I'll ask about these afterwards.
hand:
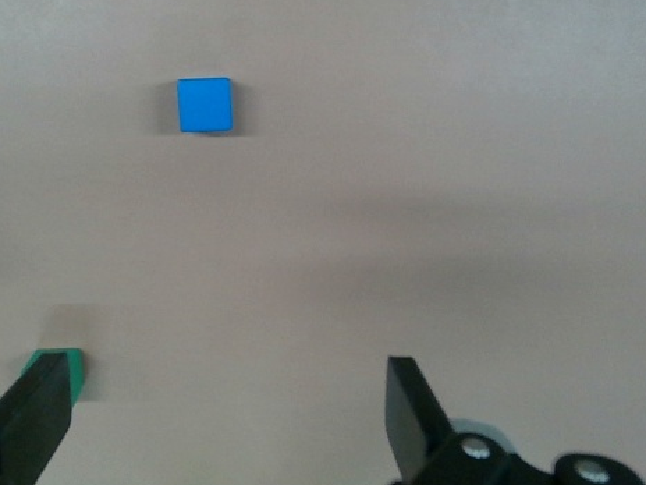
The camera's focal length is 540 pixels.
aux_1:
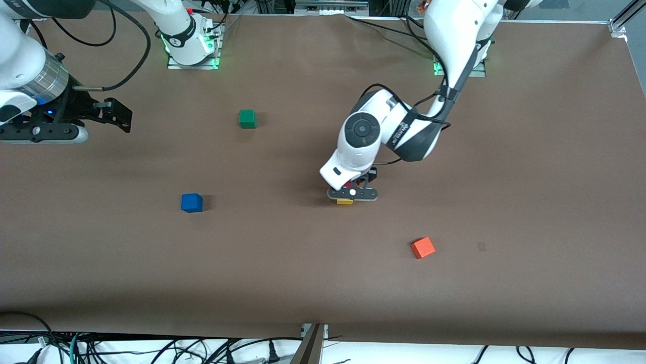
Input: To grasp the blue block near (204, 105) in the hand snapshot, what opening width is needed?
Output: about 5.1 cm
